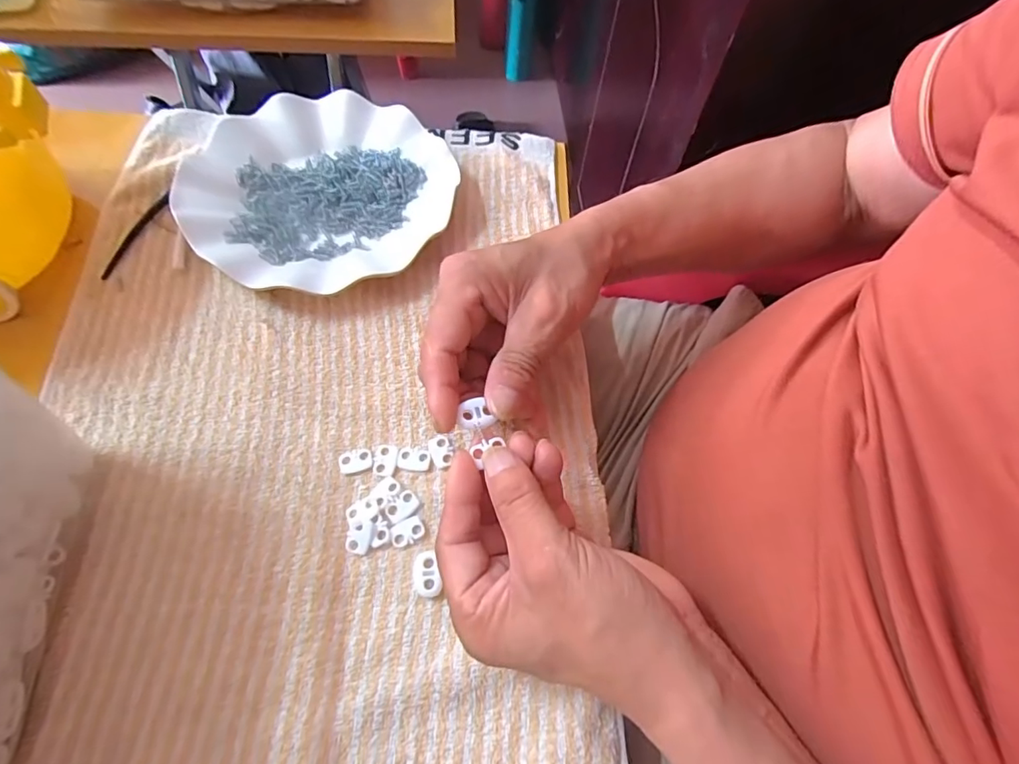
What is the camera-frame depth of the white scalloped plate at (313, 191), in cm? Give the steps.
Opposite edges: (170, 188), (457, 188)
True size across the line of sight ≈ 20.6 cm
Size in pixels = 457 - 170 = 287 px
Focal length ≈ 510 px
Depth = focal length · true size / size in pixels = 510 · 20.6 / 287 = 36.6 cm
